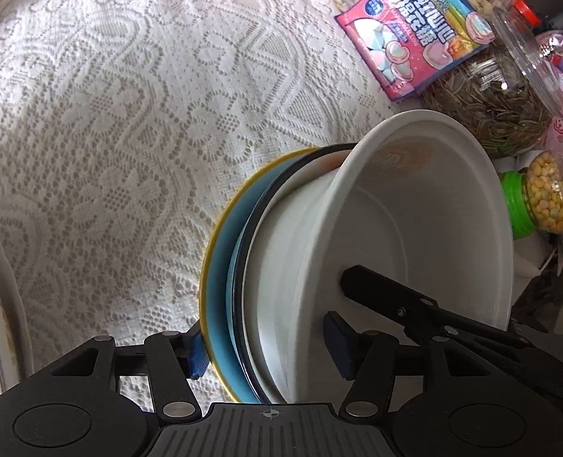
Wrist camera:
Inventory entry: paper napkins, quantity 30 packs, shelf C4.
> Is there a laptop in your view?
No, there is no laptop in view.
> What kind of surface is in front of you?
A table with a patterned white tablecloth
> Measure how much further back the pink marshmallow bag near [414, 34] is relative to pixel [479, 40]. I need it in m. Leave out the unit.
0.047
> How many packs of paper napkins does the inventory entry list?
30 packs
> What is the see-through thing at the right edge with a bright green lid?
A small jar
